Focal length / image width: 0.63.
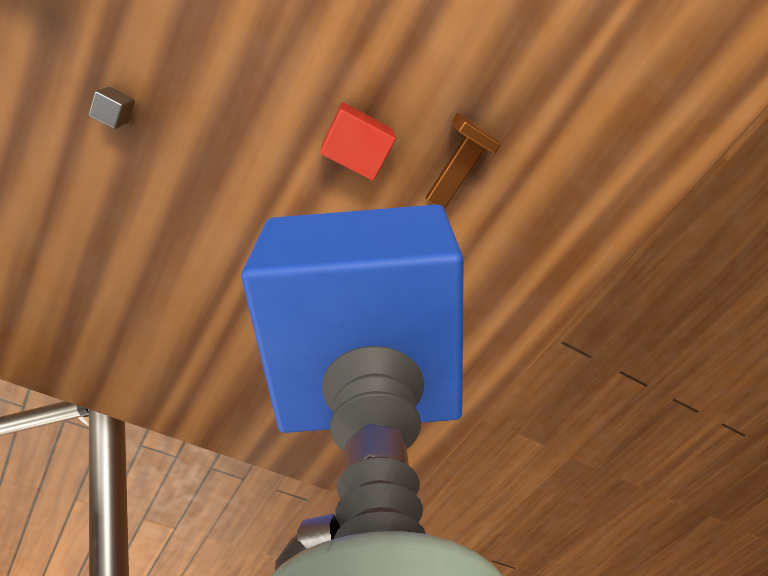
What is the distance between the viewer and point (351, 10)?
1.240ft

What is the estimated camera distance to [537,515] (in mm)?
1885

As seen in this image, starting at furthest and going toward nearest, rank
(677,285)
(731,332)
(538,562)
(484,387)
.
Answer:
(538,562) → (731,332) → (677,285) → (484,387)

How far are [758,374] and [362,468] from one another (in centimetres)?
192.2

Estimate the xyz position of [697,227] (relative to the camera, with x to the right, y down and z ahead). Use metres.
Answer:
(0.832, -0.161, 1.303)

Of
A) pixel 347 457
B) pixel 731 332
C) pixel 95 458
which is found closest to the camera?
pixel 347 457

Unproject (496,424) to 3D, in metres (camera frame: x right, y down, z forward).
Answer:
(0.374, 0.454, 1.634)

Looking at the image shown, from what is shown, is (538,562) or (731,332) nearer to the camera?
(731,332)

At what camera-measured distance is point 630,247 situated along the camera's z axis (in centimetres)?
49.0

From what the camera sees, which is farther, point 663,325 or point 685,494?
point 685,494

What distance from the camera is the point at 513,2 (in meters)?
0.38

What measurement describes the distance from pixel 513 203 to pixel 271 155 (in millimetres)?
226

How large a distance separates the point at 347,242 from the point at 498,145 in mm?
319

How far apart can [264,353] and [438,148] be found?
0.36 metres

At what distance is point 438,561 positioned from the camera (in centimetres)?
6.3

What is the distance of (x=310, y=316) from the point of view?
10.9 cm

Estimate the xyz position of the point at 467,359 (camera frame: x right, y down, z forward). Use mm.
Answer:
(94, 80, 552)

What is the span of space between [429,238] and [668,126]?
0.42 m

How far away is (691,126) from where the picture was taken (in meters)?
0.43

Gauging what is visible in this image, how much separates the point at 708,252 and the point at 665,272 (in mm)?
119

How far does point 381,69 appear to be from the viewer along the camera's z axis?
1.311 feet

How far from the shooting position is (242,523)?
183.6 centimetres

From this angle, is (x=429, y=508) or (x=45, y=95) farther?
(x=429, y=508)
